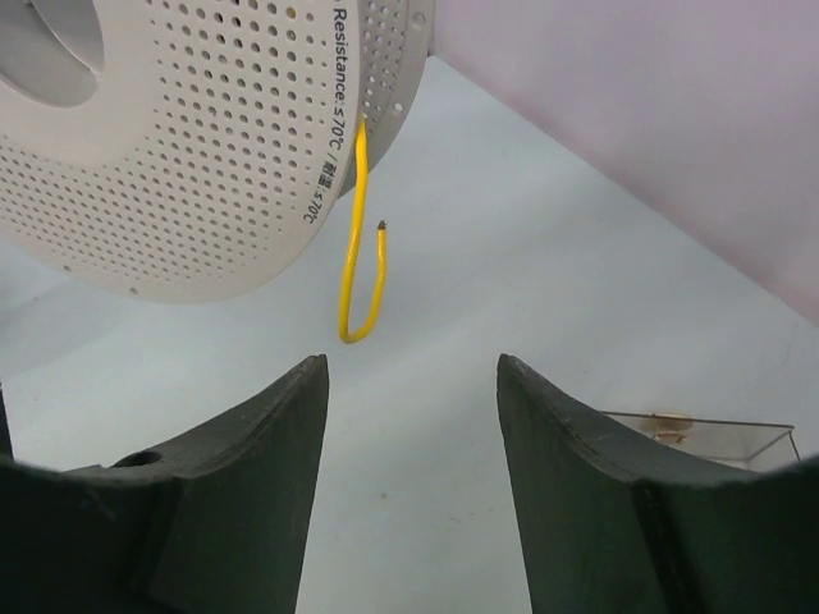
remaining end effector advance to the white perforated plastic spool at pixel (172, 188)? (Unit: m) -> 0.047 metres in the pointing direction.
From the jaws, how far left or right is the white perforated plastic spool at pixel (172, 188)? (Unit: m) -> I'd say 0.075 metres left.
